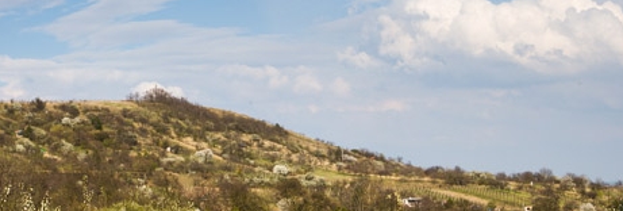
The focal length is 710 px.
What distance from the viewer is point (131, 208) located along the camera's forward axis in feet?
165

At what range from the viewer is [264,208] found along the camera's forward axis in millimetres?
70551

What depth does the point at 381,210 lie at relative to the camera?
257ft

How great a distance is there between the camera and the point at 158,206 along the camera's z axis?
56025mm

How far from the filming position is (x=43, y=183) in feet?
218

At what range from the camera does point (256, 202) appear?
69781 mm
